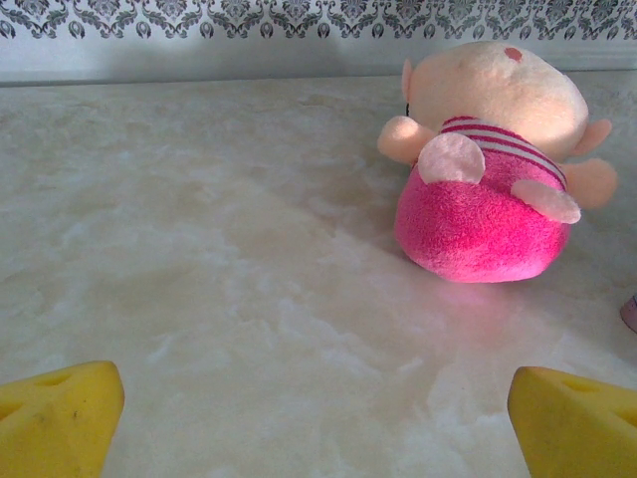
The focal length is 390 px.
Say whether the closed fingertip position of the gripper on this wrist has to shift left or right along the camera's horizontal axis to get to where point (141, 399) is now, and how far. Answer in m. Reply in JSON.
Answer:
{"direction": "left", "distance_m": 0.074}

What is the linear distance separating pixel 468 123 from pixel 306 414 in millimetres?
175

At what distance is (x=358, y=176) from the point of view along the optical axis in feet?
0.964

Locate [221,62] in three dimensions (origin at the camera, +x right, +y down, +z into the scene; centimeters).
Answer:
(-9.5, -18.9, 40.9)

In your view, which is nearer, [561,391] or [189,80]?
[561,391]

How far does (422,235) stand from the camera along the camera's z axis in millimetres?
199

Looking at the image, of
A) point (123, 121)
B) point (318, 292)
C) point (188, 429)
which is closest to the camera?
point (188, 429)

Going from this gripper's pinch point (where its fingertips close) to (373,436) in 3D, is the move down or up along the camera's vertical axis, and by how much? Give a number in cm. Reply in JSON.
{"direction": "down", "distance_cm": 4.6}

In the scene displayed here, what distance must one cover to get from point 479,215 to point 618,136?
0.294m

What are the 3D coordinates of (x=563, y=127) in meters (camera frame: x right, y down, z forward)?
(0.146, -0.066, 0.225)

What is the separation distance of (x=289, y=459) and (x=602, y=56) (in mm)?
595

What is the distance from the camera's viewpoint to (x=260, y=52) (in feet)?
1.344

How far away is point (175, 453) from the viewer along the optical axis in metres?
0.153

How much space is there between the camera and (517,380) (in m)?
0.092

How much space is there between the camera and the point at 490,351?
194mm

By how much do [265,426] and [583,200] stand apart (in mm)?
203

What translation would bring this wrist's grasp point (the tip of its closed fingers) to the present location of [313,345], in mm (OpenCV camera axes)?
(0, 16, 97)

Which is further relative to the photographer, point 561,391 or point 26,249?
point 26,249

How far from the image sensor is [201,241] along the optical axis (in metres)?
0.237

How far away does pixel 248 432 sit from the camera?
0.524 feet

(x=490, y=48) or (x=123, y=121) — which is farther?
(x=123, y=121)

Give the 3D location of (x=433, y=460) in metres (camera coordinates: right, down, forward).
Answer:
(0.049, 0.088, 0.156)

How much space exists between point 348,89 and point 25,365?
0.355 meters

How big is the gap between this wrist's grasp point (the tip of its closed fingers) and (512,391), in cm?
4.8

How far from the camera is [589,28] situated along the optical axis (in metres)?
0.459

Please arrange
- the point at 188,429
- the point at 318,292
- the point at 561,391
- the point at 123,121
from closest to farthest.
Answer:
the point at 561,391
the point at 188,429
the point at 318,292
the point at 123,121

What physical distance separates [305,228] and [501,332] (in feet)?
0.413
